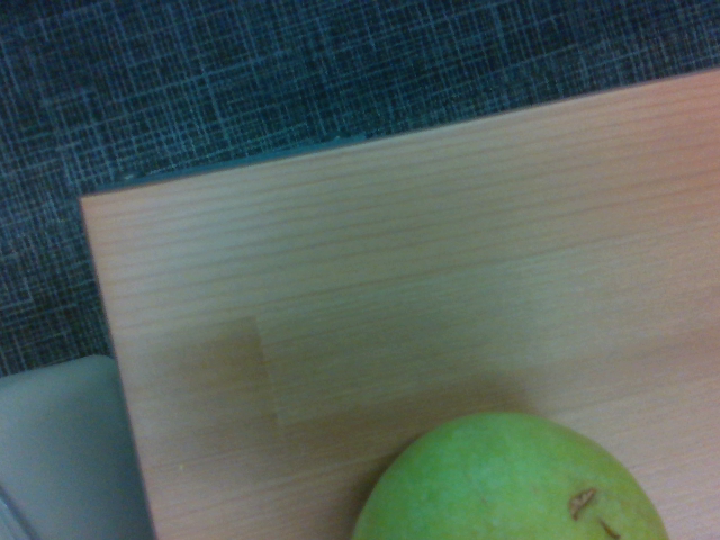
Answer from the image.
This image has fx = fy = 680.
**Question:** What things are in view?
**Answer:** Green fruit, wooden board, dark woven fabric, pale grey object

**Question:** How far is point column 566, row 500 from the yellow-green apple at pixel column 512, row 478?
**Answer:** 0.011m

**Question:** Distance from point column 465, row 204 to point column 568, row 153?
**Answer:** 0.032m

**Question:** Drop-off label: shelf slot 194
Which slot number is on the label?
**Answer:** The label gives slot 194.

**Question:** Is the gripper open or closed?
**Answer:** Can't tell; no clear gripper fingers visible

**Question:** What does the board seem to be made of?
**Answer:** The board seems to be made of light-coloured wood.

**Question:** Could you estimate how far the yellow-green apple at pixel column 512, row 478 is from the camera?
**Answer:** 0.136m

